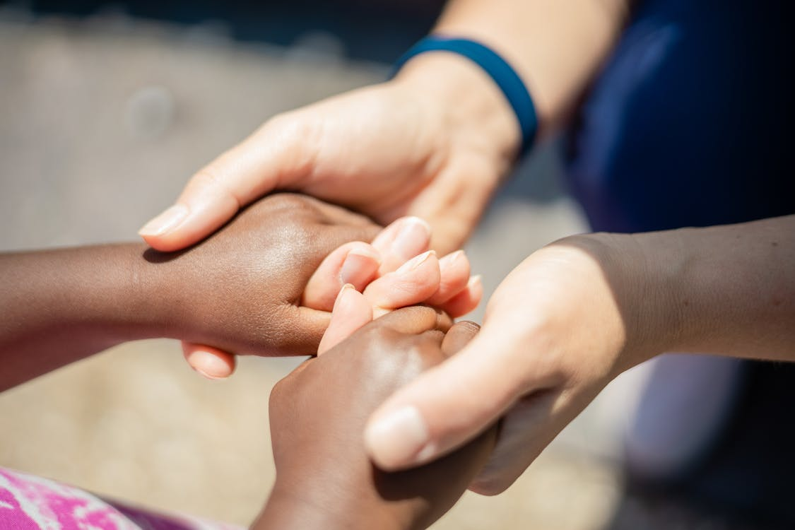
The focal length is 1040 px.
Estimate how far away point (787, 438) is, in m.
0.548
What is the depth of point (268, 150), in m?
0.386
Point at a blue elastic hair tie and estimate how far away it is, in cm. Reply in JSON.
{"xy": [490, 68], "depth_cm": 44.7}
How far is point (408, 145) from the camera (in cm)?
42.2
